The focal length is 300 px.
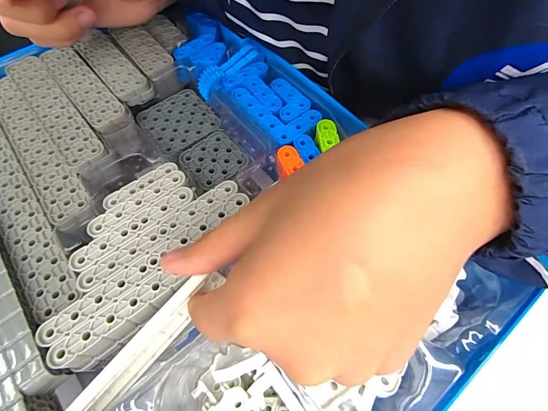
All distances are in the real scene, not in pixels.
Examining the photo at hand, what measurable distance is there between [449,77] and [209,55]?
0.173 meters

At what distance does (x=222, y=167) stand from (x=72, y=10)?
13.6 centimetres

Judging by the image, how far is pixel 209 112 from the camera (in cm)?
23.6

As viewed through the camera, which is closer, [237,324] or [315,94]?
[237,324]

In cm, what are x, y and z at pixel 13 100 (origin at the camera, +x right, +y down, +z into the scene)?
(-19.7, -8.0, 23.1)

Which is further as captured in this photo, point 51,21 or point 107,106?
point 107,106

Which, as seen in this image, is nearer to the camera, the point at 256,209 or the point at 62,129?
the point at 256,209

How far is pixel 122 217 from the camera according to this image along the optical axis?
0.583 ft

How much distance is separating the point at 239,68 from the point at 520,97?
18.5cm

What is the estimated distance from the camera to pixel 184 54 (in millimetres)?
243

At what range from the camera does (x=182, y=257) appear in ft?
0.452

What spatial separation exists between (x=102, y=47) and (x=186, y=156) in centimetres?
12.7

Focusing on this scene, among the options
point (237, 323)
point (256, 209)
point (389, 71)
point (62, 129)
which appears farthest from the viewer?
point (62, 129)

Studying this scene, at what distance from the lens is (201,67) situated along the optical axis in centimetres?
24.0

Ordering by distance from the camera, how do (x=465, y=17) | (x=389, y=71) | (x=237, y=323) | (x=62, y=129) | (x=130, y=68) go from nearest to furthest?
(x=237, y=323), (x=465, y=17), (x=389, y=71), (x=62, y=129), (x=130, y=68)

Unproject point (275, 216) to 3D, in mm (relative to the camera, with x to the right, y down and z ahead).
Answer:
(1, 4, 102)

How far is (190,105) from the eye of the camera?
24.0 centimetres

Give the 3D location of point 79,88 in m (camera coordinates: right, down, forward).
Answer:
(-0.144, -0.087, 0.226)

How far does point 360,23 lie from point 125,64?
18.3cm

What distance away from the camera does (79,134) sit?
8.13 inches

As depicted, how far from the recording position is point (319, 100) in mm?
216

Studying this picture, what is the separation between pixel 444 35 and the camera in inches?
5.95

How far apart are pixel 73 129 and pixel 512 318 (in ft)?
0.916
